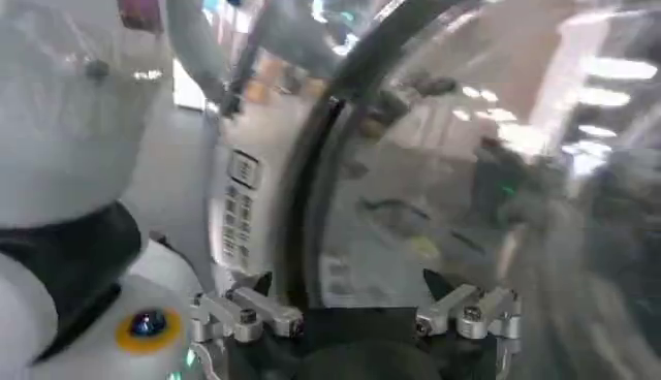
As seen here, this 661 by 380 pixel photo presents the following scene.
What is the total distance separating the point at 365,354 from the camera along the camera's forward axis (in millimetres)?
123

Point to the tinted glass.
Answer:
(465, 185)
